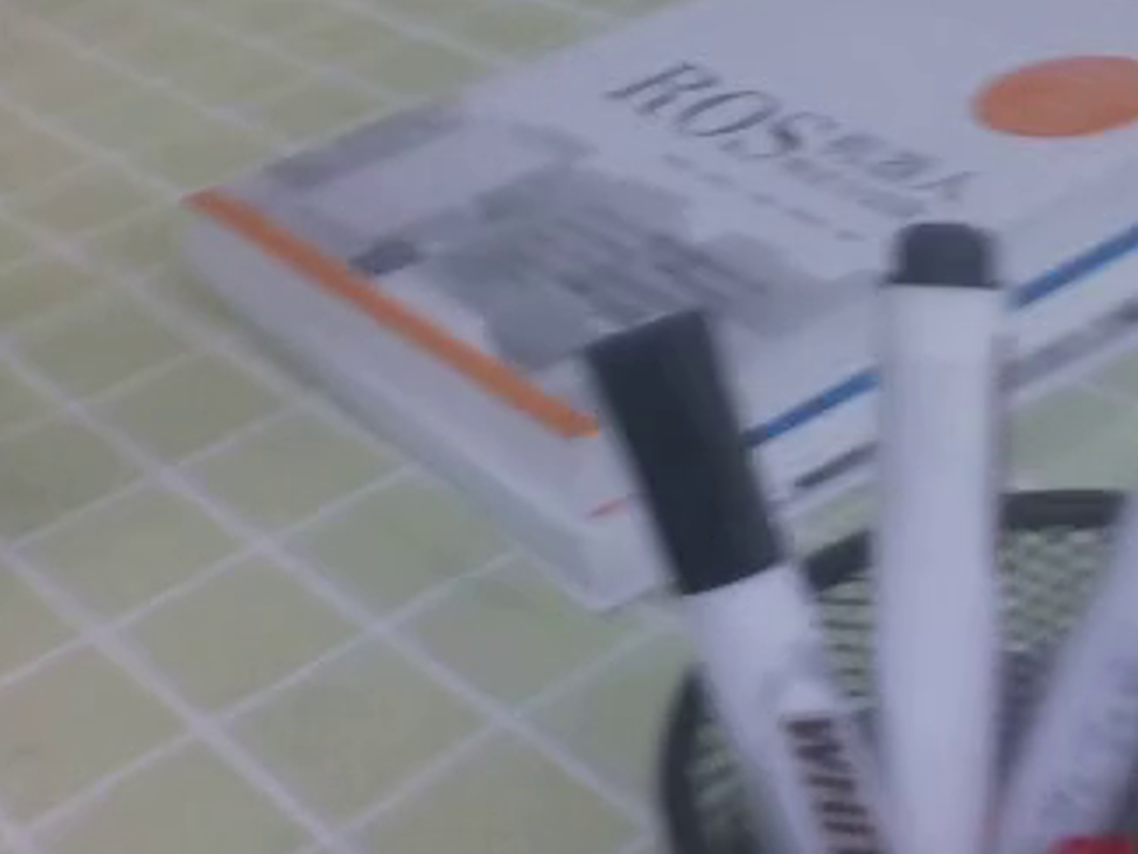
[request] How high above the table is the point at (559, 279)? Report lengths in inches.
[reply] Its height is 1.4in.
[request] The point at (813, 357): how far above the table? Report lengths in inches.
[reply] It's 1.1in up.
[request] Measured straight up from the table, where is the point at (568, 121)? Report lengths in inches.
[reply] It's 1.4in up.
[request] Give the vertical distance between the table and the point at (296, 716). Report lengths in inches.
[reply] Its height is 0.0in.
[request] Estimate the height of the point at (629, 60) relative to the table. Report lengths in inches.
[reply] Its height is 1.4in.
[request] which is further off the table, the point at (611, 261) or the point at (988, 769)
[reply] The point at (988, 769) is higher.
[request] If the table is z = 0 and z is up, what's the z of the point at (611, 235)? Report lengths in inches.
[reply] Its height is 1.4in.
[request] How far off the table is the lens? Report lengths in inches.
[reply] The camera is at 10.1in.
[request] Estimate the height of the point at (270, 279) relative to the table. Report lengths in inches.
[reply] Its height is 1.1in.
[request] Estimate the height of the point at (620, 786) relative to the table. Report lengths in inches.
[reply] Its height is 0.0in.
